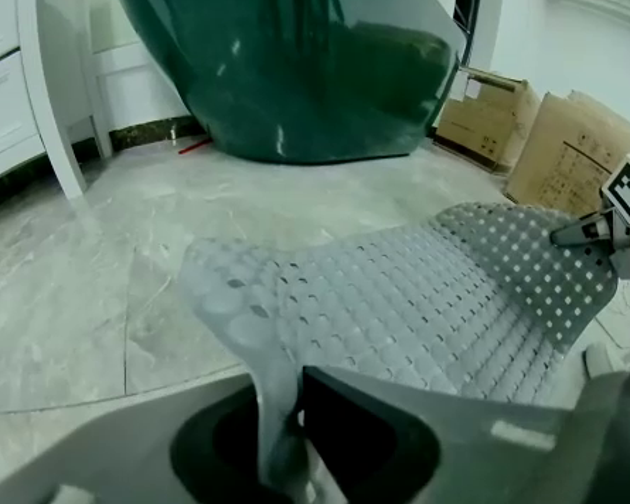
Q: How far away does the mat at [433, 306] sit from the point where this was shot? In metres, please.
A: About 0.257 m
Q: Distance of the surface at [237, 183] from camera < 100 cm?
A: Yes
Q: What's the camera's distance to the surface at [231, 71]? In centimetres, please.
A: About 33.8 cm
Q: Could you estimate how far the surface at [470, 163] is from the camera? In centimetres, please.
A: About 105.7 cm
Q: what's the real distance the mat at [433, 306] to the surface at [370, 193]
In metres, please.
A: About 0.313 m
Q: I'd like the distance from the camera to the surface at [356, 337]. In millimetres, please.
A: About 212 mm
